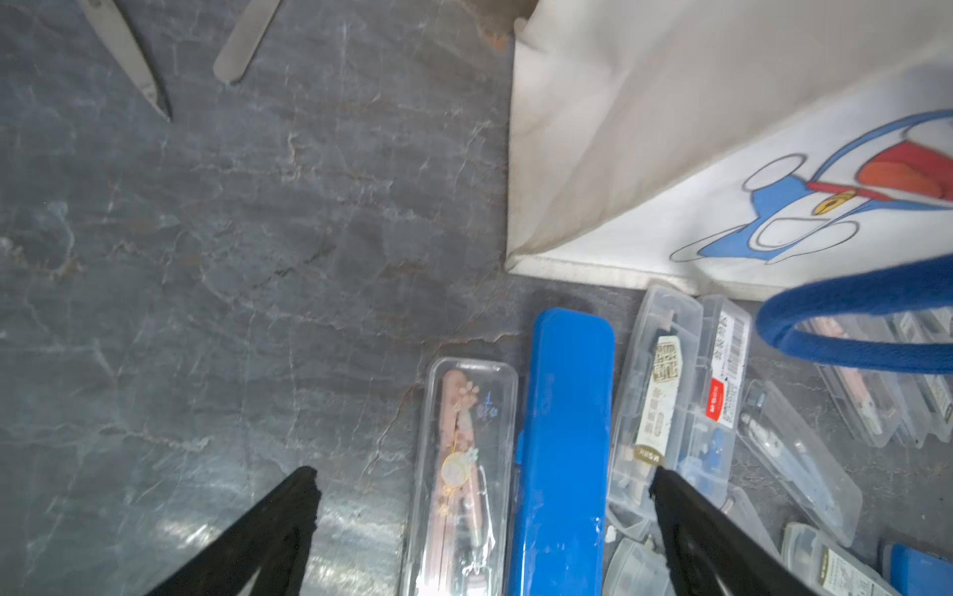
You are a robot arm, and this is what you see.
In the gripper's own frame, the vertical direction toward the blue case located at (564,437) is down.
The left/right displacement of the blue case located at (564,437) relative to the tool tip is 41mm to the right.
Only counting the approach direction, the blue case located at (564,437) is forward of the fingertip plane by 61mm.
